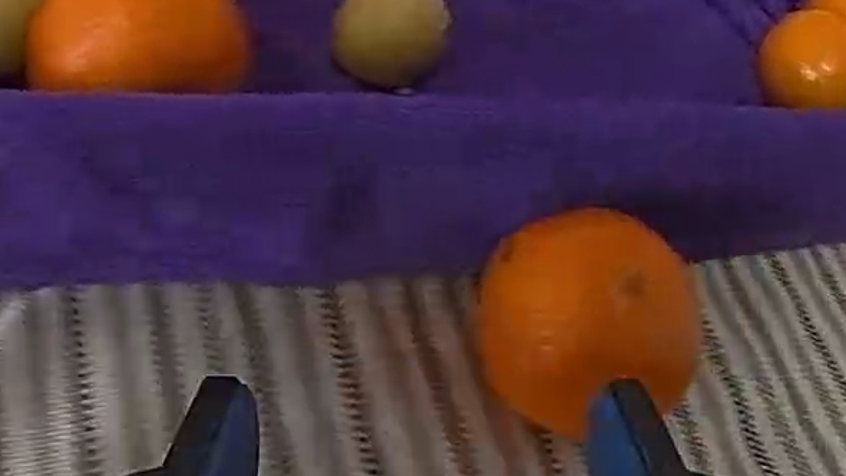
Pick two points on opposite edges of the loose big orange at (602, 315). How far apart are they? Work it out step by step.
True span ≈ 4.0 cm
Edges: (476, 354), (695, 287)
Span in pixels = sqrt((695 - 476)^2 + (354 - 287)^2) = 229 px
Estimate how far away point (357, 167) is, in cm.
14.5
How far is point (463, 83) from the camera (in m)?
0.200
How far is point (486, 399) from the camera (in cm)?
15.8
